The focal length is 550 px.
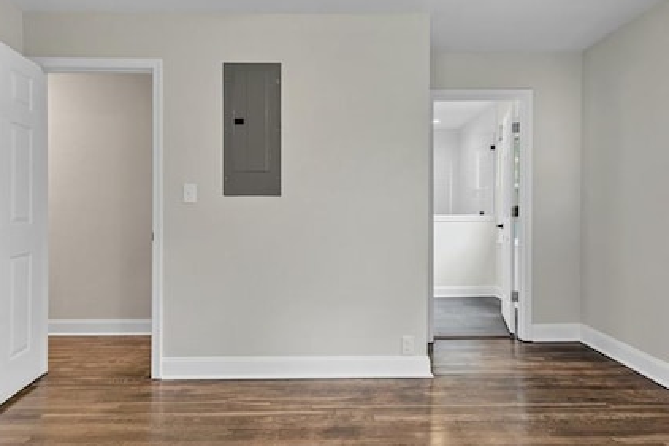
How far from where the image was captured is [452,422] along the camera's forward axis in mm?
2753

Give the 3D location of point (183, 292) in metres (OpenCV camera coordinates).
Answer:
(-0.98, 0.45, 3.57)

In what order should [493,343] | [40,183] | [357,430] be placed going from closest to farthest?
[357,430], [40,183], [493,343]

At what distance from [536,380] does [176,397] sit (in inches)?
86.9

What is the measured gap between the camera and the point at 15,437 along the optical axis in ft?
8.56

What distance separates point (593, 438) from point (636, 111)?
2225 millimetres

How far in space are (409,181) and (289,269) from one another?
0.96 m

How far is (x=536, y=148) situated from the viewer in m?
4.50

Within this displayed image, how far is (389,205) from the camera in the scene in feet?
11.8

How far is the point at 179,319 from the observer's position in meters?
3.57

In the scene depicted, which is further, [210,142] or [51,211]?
[51,211]

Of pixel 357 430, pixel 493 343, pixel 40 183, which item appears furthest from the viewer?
pixel 493 343

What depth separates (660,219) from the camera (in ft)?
11.2

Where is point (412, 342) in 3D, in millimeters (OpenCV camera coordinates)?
(509, 772, 3568)

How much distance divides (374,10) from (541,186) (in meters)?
2.04

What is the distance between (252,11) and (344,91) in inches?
30.0

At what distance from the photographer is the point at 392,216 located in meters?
3.60

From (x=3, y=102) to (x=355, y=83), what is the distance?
6.69ft

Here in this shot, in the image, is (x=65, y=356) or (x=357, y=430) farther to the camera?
(x=65, y=356)

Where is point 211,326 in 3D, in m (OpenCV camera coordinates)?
(-0.79, 0.67, 3.57)

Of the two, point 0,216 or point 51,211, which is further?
point 51,211

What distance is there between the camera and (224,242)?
141 inches

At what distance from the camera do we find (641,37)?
3.60 meters
